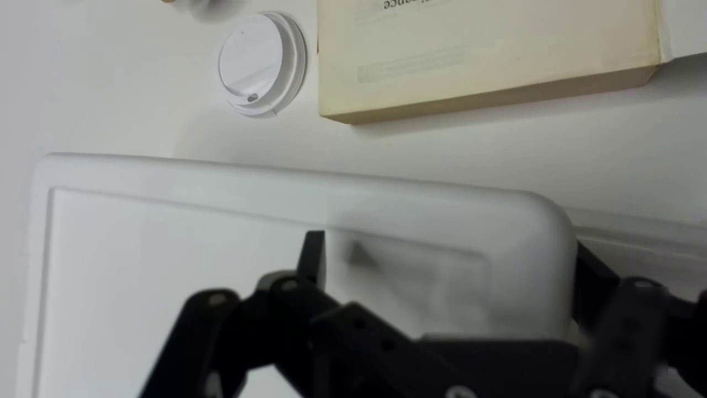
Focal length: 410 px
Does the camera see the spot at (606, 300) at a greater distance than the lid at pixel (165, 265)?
No.

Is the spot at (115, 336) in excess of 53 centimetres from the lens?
No.

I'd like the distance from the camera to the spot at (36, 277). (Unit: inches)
~10.0 inches.

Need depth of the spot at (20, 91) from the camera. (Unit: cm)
~52.0 centimetres.

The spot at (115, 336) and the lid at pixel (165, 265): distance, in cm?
~5.8 centimetres.

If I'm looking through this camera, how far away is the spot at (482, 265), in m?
~0.143 metres.

